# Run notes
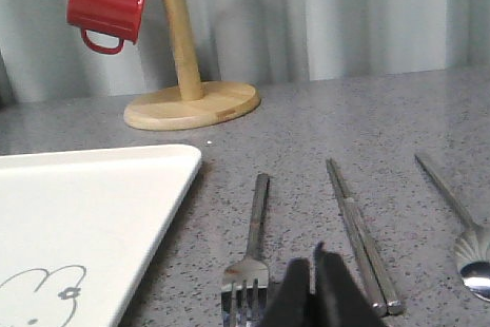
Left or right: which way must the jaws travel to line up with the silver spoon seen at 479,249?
right
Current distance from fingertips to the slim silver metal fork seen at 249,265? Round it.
approx. 17cm
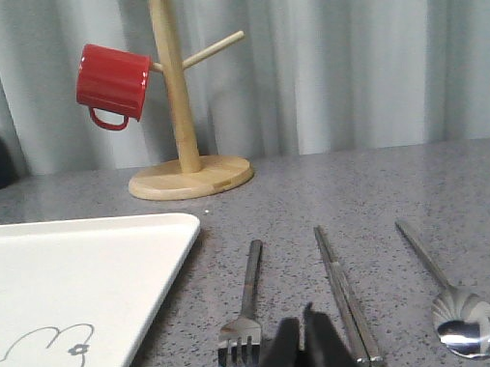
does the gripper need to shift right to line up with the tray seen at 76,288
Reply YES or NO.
NO
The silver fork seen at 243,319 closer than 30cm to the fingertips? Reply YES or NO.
YES
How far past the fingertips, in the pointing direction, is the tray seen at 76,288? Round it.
approx. 21cm
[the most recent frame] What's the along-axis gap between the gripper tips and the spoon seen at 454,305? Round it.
approx. 15cm
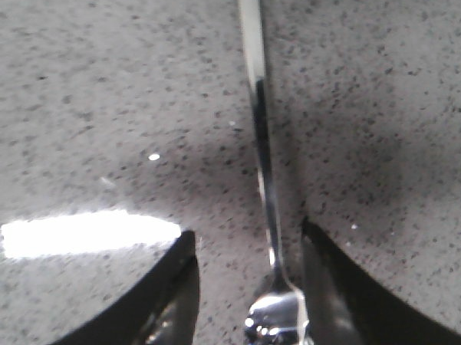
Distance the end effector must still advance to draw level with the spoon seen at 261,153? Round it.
approx. 6cm
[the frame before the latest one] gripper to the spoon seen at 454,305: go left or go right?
right
